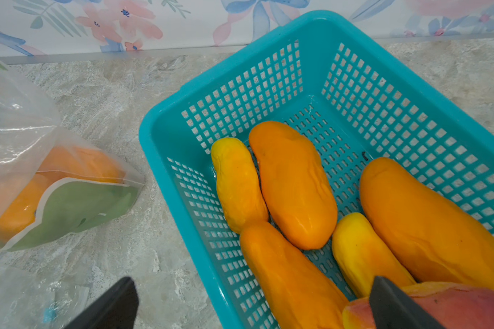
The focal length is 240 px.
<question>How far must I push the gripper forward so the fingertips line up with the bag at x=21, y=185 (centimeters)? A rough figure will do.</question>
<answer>10</answer>
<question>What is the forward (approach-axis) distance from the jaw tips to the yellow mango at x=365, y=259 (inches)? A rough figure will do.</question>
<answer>4</answer>
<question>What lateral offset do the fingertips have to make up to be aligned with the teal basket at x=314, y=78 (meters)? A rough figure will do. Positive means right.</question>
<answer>+0.08</answer>
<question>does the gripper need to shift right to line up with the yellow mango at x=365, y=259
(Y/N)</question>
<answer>Y</answer>
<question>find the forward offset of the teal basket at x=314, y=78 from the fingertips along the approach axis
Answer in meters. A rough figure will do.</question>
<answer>0.30</answer>
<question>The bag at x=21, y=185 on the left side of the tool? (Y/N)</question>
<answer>Y</answer>
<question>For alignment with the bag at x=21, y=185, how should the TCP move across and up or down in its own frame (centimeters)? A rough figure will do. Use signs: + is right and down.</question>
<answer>(-19, +2)</answer>
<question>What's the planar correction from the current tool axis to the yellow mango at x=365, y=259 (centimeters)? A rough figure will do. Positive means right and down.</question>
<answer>(+10, +11)</answer>
